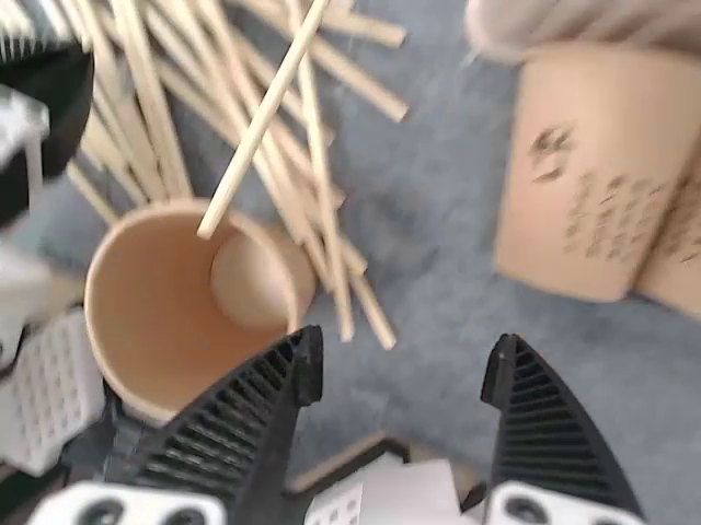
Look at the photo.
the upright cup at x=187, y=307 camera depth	239 millimetres
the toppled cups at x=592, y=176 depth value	170 millimetres
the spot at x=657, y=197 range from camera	170 millimetres
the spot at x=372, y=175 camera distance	239 millimetres
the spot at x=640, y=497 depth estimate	243 millimetres
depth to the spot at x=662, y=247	188 millimetres
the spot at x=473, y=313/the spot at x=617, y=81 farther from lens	the spot at x=473, y=313
